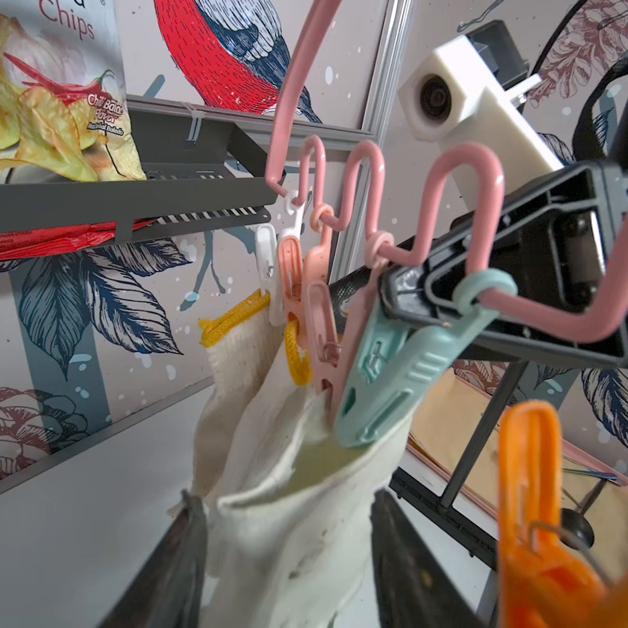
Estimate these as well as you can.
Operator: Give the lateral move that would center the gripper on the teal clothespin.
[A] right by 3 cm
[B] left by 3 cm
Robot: [A]
